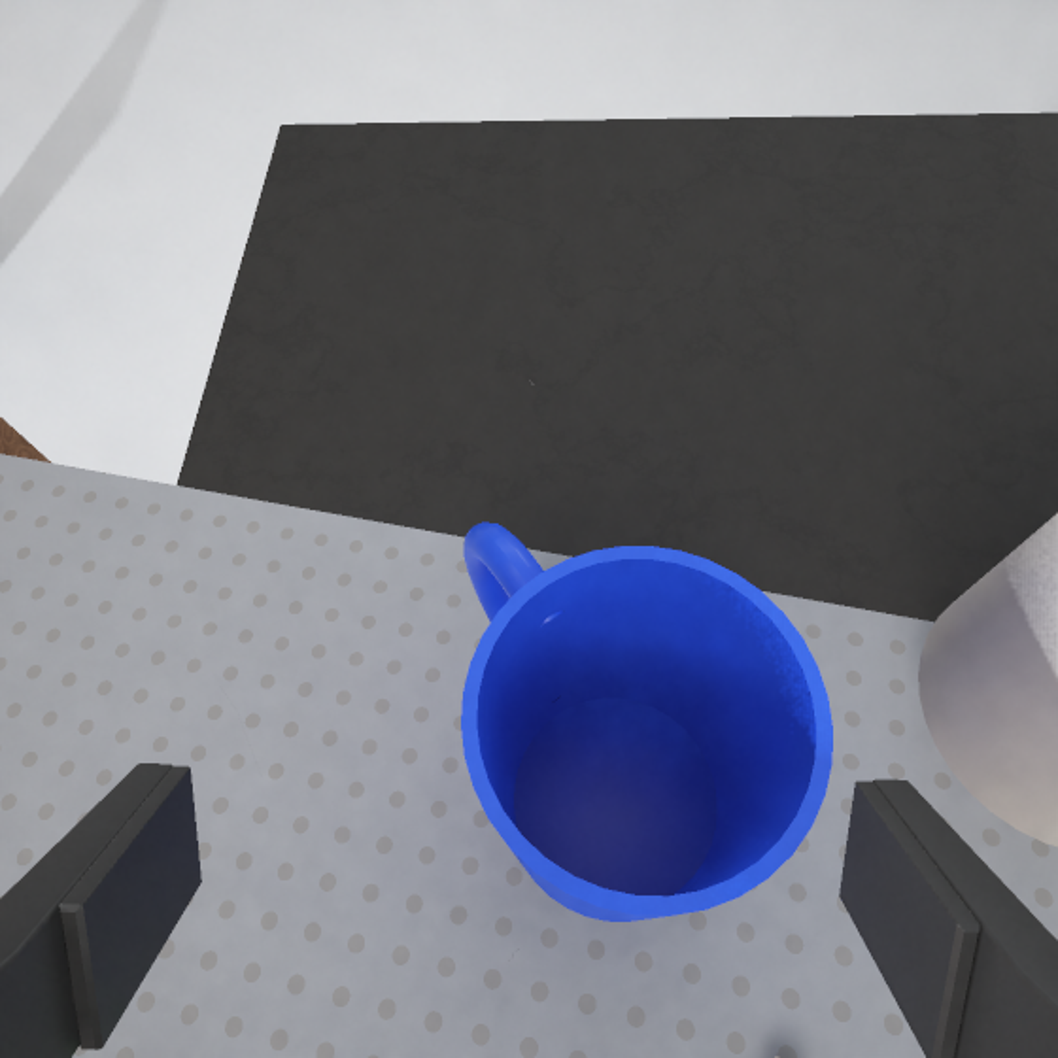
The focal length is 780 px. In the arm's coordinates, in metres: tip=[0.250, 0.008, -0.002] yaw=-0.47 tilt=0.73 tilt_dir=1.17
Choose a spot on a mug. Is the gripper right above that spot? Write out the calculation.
Mug: at (639, 726)
Going straight down, the gripper lands at: (534, 857)
Error right in the image ≈ 0.028 m
Error up in the image ≈ 0.048 m
Image right, in the arm's axes = (cos(yaw), sin(yaw)) = (cos(-0.47), sin(-0.47)) = (0.892, -0.453)
Image up, in the arm's axes = (-sin(yaw), cos(yaw)) = (0.453, 0.892)
Move = error right × image right + error up × image up = 0.028 × (0.892, -0.453) + 0.048 × (0.453, 0.892) = (0.047, 0.030) m
Target = tip + move = (0.250, 0.008) + (0.047, 0.030) = (0.297, 0.038) m
Distance to move = √(0.047² + 0.030²) = 0.056 m
Lined up (within 0.02 m)? 0.056 ≥ 0.02, so no
